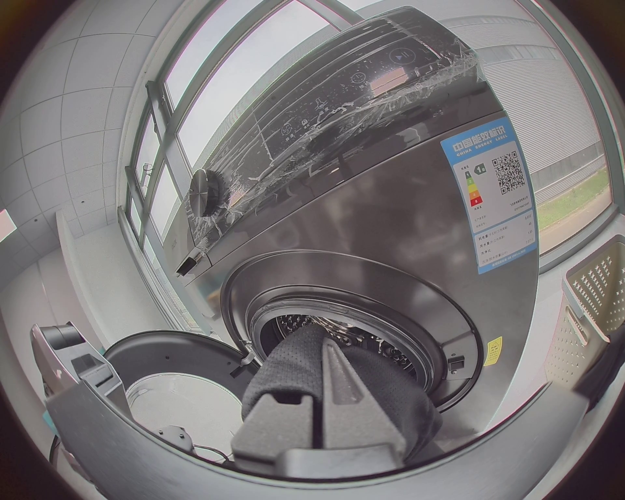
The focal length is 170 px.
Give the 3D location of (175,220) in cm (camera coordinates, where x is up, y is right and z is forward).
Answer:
(5.6, -26.4, 26.6)

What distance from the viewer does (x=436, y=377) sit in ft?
0.556

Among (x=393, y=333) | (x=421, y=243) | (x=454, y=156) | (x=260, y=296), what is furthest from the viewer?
(x=260, y=296)

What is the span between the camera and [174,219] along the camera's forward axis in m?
0.265

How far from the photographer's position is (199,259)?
0.256 meters

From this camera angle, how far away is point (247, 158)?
14.7cm

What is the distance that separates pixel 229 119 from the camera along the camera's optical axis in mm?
887

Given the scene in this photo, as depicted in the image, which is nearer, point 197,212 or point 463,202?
point 463,202

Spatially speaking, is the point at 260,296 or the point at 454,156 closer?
the point at 454,156

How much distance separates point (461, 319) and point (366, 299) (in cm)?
10.3

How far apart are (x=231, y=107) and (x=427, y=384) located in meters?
1.500

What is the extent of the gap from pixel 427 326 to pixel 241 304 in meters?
0.274

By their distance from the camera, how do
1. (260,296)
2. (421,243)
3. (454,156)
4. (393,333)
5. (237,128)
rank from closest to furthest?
(454,156) < (421,243) < (237,128) < (393,333) < (260,296)

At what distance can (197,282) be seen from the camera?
302mm

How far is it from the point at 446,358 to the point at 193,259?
1.354 feet

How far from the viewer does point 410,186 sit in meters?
0.108

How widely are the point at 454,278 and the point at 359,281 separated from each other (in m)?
0.087

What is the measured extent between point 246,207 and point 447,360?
30.4cm

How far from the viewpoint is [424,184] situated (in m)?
0.103

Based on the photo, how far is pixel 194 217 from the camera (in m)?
0.219

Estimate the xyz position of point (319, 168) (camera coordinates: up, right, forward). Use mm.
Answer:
(64, 5, 125)

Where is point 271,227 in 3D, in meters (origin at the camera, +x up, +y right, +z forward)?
(0.023, -0.042, 0.168)

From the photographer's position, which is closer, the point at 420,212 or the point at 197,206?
the point at 420,212
